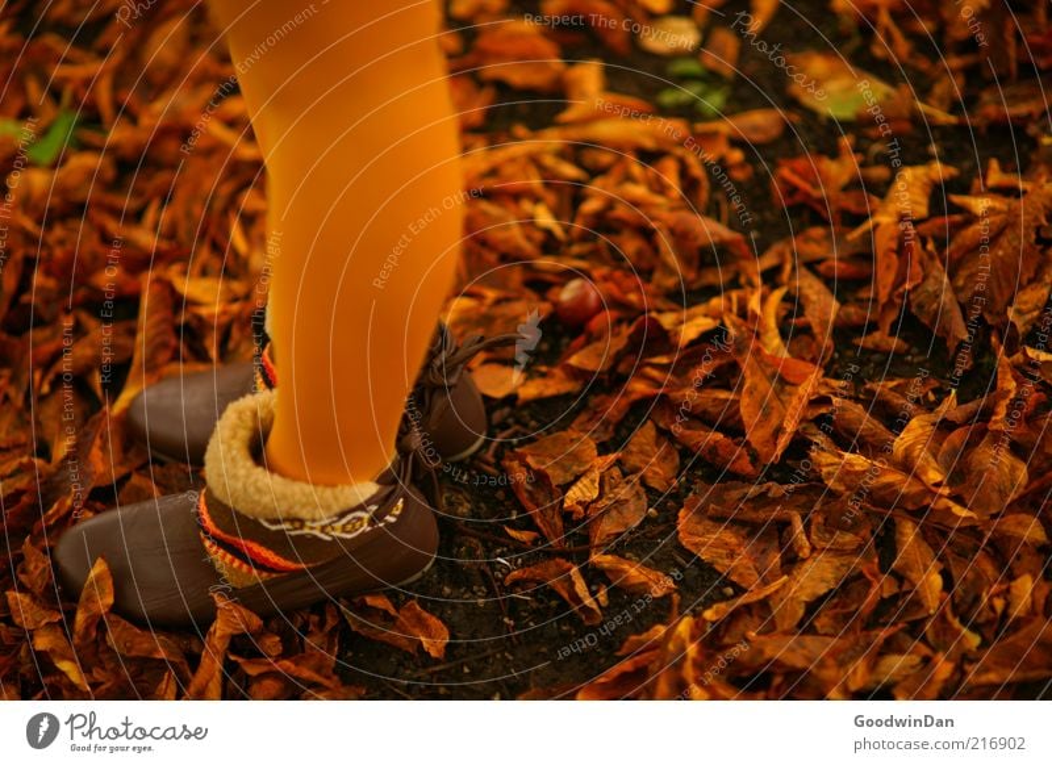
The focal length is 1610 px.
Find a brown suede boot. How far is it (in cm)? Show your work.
Position in the image: (253, 535)
Edges: (53, 559), (431, 514)
Size in pixels = sqrt((431 - 53)^2 + (559 - 514)^2) = 381 px
Physical size: about 24.0 cm
Distance = focal length * physical size / size in pixels = 1610 * 24.0 / 381 = 101.4 cm
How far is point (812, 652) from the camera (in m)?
0.97
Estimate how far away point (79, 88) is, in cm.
137.1
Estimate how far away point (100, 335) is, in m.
1.20
